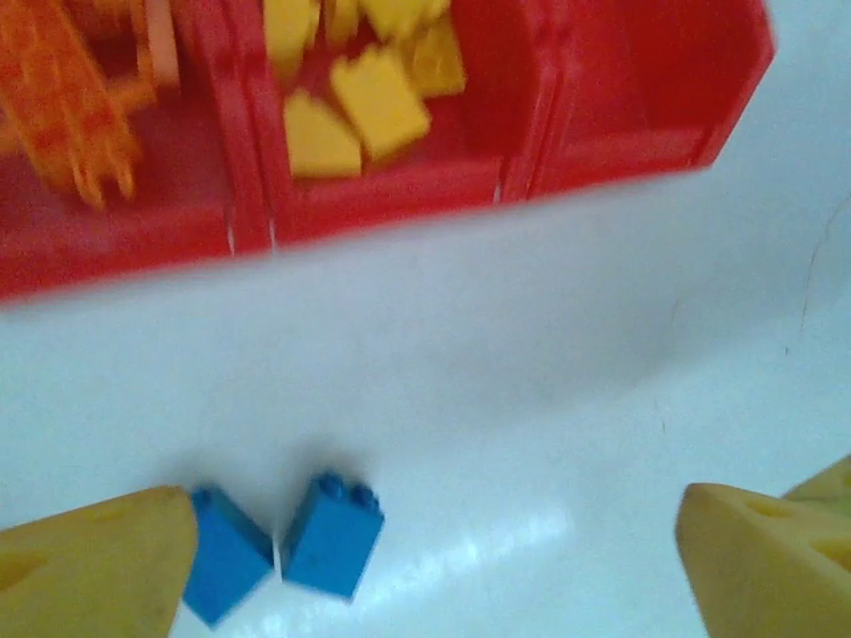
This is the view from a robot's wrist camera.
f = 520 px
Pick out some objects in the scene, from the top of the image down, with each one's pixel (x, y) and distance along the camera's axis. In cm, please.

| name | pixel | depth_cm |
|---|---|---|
| yellow toy brick | [290, 25] | 21.9 |
| yellow toy brick | [432, 60] | 24.8 |
| yellow toy brick | [374, 91] | 22.9 |
| red plastic bin | [560, 95] | 21.3 |
| orange plastic toy | [73, 129] | 17.8 |
| yellow toy brick | [321, 144] | 22.1 |
| red plastic bin | [200, 192] | 23.1 |
| blue toy brick | [335, 529] | 22.0 |
| blue toy brick | [233, 554] | 20.7 |

